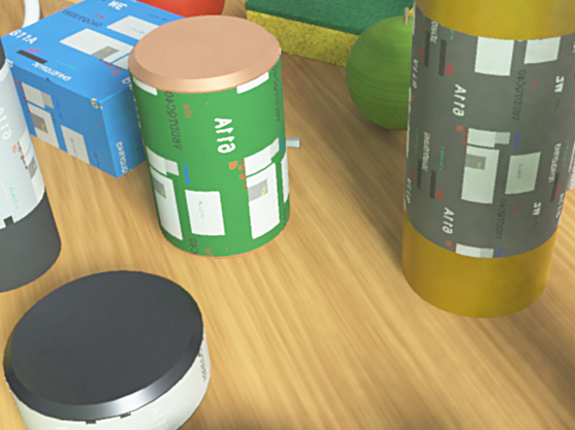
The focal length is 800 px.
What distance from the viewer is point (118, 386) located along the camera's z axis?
1.071 feet

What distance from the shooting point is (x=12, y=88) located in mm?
383

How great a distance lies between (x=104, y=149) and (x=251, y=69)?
5.87 inches

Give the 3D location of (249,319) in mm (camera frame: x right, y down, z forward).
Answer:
(-19, 51, 399)

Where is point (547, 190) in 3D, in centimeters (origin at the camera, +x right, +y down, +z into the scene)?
(11.4, -1.1, 34.7)

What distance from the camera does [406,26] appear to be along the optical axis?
486 millimetres

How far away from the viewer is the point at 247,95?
373 mm

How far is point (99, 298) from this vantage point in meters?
0.366

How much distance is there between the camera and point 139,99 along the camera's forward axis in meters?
0.385

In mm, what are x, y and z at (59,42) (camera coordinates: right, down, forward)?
(-146, -111, 520)

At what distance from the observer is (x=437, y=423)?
34.5 cm

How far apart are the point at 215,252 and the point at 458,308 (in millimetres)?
129

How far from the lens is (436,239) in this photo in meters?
0.372

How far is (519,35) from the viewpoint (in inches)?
11.59
